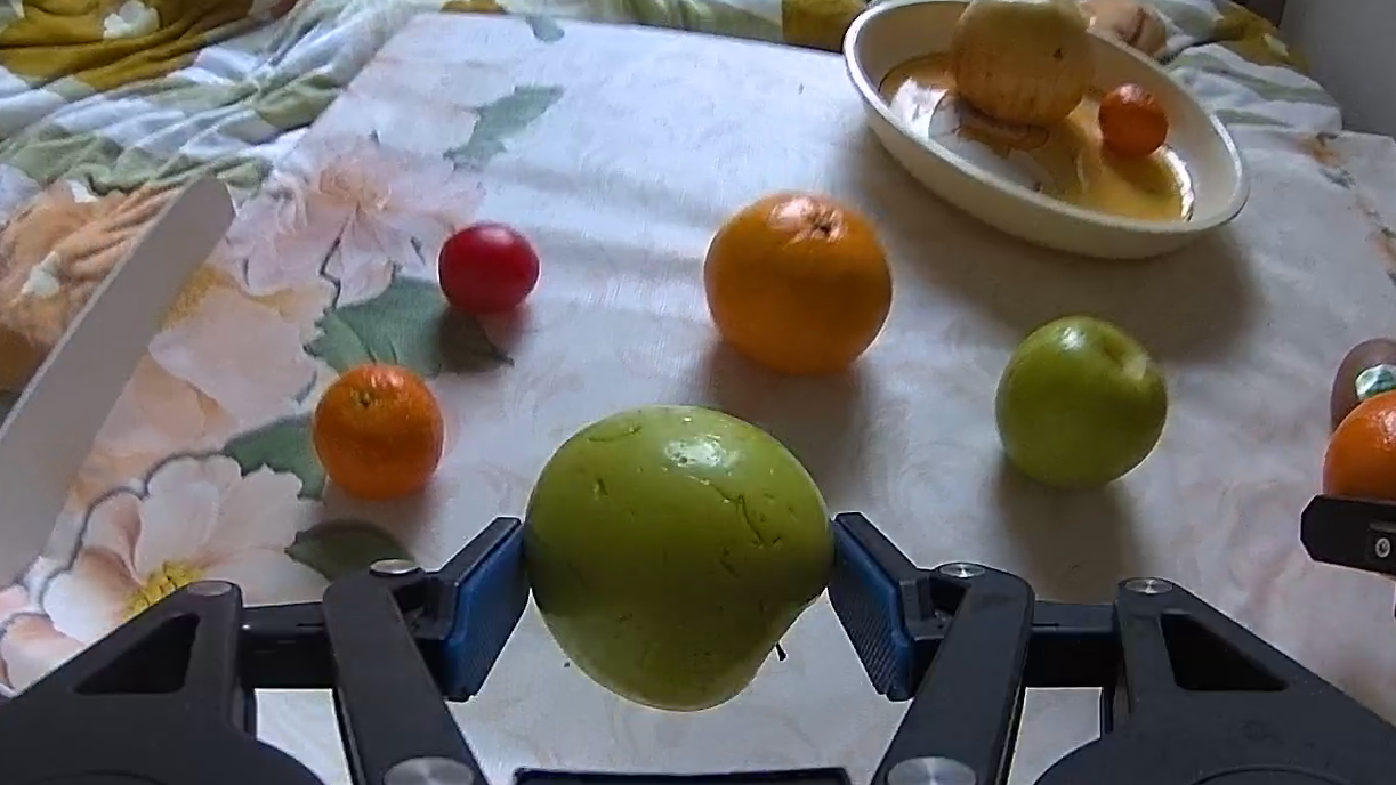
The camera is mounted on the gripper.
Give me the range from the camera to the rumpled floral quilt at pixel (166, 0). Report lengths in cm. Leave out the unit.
75.2
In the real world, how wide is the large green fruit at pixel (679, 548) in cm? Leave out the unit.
4.4
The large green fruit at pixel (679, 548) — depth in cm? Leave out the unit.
11.6
